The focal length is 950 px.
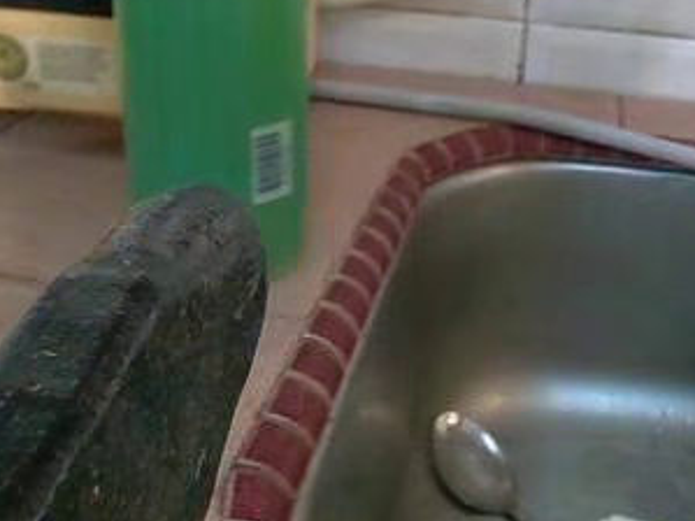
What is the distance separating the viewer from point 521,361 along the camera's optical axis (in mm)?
486

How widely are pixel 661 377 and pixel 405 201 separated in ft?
0.619

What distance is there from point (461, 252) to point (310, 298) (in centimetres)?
13.6

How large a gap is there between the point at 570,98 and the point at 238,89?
0.878 feet

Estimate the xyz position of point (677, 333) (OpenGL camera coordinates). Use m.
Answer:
(0.172, -0.039, -0.479)

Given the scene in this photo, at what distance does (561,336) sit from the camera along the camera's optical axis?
48.4 centimetres

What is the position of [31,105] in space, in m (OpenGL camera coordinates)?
(-0.129, 0.065, -0.406)

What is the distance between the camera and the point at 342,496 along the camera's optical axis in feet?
0.961

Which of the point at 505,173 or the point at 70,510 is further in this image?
the point at 505,173

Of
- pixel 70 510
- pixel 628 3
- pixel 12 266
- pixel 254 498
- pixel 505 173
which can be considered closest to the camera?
pixel 70 510

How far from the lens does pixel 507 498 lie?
0.459 metres

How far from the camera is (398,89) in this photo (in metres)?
0.479

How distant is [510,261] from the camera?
18.14 inches

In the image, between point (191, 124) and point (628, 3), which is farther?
point (628, 3)

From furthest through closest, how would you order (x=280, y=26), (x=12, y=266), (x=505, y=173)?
(x=505, y=173)
(x=12, y=266)
(x=280, y=26)

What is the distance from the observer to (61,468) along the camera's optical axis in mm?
65

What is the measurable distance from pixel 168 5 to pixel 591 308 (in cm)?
28.5

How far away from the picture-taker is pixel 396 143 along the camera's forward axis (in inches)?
17.49

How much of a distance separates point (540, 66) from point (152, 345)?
477 mm

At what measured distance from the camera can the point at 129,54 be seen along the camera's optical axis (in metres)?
0.296

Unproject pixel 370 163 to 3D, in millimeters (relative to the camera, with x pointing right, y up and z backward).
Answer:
(11, 44, -424)

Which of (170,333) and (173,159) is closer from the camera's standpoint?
(170,333)
